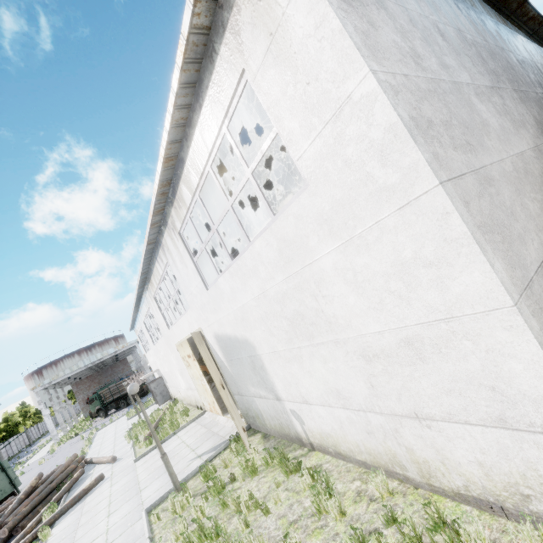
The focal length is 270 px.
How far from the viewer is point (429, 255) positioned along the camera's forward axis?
9.70 ft

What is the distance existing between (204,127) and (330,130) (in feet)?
10.4

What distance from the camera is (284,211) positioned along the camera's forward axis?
450 centimetres

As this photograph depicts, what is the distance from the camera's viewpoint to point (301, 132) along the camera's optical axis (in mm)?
3693

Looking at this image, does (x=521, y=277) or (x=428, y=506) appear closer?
(x=521, y=277)

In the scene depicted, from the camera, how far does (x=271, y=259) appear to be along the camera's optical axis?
5238mm

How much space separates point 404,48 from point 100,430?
3785 centimetres

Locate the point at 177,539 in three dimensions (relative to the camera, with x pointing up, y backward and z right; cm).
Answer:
(-588, -596, -206)

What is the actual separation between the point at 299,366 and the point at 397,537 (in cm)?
289

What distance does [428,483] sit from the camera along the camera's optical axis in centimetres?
412

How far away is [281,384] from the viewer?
6785 mm

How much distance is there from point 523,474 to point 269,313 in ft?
14.3

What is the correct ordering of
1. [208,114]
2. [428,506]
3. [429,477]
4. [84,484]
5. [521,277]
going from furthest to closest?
1. [84,484]
2. [208,114]
3. [429,477]
4. [428,506]
5. [521,277]

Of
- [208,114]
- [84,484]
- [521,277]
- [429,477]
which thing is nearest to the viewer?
[521,277]

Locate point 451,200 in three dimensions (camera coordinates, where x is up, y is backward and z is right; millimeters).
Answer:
(691, -2646, 1757)

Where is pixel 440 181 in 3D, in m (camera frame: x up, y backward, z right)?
(0.88, -2.67, 1.67)

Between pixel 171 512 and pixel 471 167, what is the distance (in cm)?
961

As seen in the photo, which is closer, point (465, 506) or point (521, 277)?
point (521, 277)

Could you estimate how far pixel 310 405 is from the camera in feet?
19.8

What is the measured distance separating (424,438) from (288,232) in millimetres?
3671

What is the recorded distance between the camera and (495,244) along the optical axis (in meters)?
2.78

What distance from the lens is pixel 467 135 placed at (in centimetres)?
349

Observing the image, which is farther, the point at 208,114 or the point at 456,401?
the point at 208,114
